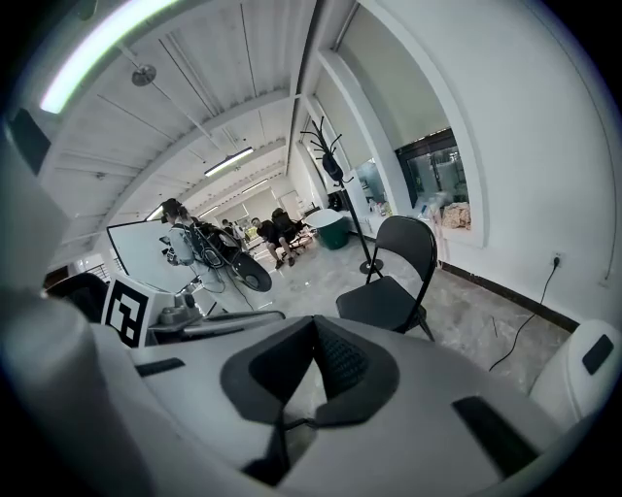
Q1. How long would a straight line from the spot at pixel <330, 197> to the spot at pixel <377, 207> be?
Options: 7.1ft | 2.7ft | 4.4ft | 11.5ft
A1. 7.1ft

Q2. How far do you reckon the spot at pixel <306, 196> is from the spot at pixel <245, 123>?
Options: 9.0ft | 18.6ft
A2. 9.0ft

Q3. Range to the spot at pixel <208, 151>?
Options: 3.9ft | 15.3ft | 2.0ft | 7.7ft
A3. 7.7ft

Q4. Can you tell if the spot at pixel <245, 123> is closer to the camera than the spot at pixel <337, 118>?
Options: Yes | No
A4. No

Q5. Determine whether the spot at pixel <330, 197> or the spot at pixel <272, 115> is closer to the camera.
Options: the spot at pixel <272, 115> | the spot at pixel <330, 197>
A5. the spot at pixel <272, 115>

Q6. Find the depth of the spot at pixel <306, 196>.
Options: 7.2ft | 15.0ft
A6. 15.0ft

